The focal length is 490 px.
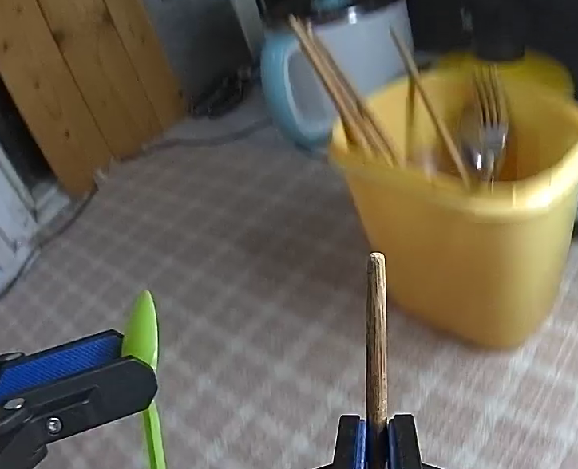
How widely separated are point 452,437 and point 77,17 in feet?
2.228

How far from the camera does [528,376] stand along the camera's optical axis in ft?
0.898

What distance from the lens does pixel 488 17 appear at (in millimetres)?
549

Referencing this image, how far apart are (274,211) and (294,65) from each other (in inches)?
6.20

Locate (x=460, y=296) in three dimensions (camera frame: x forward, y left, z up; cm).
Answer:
(27.9, -10.2, -3.6)

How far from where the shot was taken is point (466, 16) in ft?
1.875

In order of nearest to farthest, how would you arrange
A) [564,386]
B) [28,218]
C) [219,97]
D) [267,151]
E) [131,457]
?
[564,386], [131,457], [267,151], [28,218], [219,97]

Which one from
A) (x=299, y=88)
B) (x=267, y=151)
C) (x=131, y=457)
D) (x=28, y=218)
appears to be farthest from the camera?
(x=28, y=218)

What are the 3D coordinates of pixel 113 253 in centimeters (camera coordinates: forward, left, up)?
(53.2, 19.9, -1.6)

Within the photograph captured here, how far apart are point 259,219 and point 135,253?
144 mm

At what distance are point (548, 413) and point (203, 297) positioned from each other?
295 millimetres

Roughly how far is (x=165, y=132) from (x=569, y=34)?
585mm

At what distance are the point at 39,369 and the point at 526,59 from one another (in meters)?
0.436

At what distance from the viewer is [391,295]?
1.140 feet

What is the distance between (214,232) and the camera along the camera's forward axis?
49.4 cm

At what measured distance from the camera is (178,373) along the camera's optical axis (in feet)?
1.213

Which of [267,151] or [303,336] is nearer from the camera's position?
[303,336]

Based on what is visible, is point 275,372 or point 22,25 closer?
point 275,372

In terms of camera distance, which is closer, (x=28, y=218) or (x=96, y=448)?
(x=96, y=448)

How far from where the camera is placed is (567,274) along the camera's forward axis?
323 mm

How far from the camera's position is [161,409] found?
13.68 inches

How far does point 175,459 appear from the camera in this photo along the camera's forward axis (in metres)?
0.312

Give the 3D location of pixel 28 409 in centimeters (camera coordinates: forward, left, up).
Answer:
(12.3, 7.8, -4.7)
